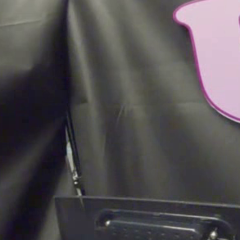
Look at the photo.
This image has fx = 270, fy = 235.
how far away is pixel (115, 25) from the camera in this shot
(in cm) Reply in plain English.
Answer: Maybe 56.7 cm.
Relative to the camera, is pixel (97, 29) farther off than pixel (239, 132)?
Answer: yes
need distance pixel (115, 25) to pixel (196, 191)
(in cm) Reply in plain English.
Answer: It's about 44.1 cm.
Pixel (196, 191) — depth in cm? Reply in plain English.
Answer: Around 49.8 cm.
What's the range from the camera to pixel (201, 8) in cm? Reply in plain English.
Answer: 47.4 cm from the camera.
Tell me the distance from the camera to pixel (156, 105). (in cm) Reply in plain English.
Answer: Roughly 54.5 cm.
